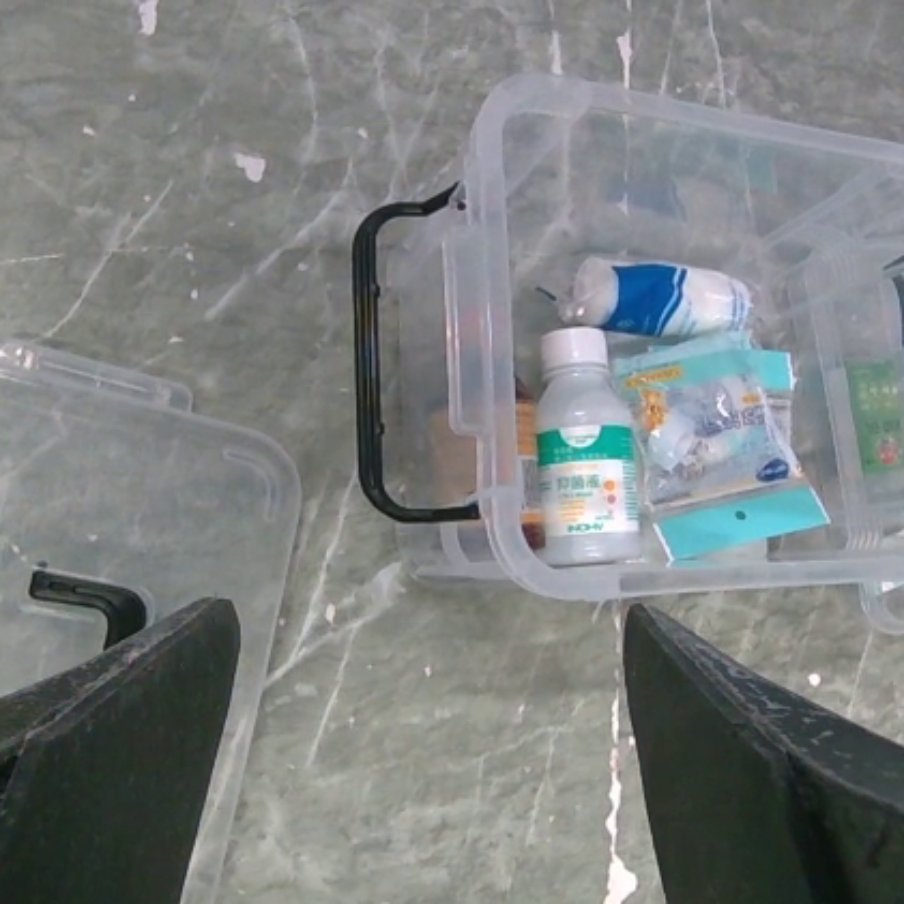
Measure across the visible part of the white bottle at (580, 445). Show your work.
Real size ~ 4.0 cm
Opposite edges: (540, 447), (634, 444)
Size in the image = sqrt((634 - 540)**2 + (447 - 444)**2) = 94 px
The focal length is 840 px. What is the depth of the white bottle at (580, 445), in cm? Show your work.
Depth = focal length * real size / size in the image = 840 * 4.0 / 94 = 35.7 cm
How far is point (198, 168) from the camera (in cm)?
34.3
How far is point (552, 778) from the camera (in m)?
0.375
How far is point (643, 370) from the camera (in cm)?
37.1
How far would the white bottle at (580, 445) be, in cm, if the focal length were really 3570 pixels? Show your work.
Depth = focal length * real size / size in the image = 3570 * 4.0 / 94 = 151.9 cm
